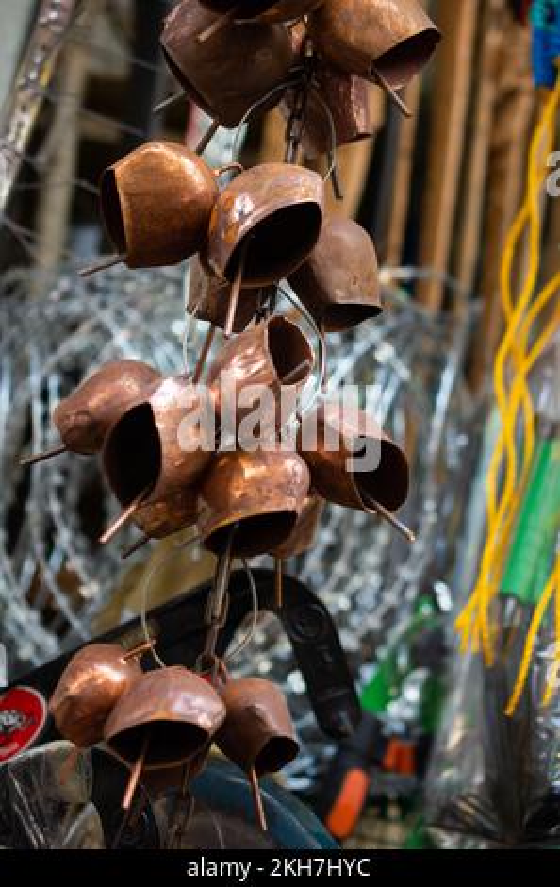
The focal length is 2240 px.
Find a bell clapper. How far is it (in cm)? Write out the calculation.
Location: (236, 291)
Edge pixels: (227, 338), (246, 238)
Size in the image = √((246 - 227)² + (338 - 238)²) = 102 px
Physical size ≈ 5.8 cm
Distance from the camera = focal length · physical size / size in the image = 2240 · 5.8 / 102 = 127.4 cm
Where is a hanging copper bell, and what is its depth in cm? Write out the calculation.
Location: (161, 455)
Edge pixels: (149, 535), (170, 378)
Size in the image = √((170 - 149)² + (535 - 378)²) = 158 px
Physical size ≈ 9.0 cm
Distance from the camera = focal length · physical size / size in the image = 2240 · 9.0 / 158 = 127.6 cm
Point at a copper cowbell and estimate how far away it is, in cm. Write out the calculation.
Location: (159, 204)
Edge pixels: (138, 267), (176, 144)
Size in the image = √((176 - 138)² + (267 - 144)²) = 129 px
Physical size ≈ 7.4 cm
Distance from the camera = focal length · physical size / size in the image = 2240 · 7.4 / 129 = 128.5 cm
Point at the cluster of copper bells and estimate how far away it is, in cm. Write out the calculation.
Location: (170, 716)
Edge pixels: (53, 693), (296, 742)
Size in the image = √((296 - 53)² + (742 - 693)²) = 248 px
Physical size ≈ 14.1 cm
Distance from the camera = focal length · physical size / size in the image = 2240 · 14.1 / 248 = 127.4 cm
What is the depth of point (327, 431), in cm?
132.3
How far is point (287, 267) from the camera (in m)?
1.325
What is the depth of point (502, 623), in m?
1.753
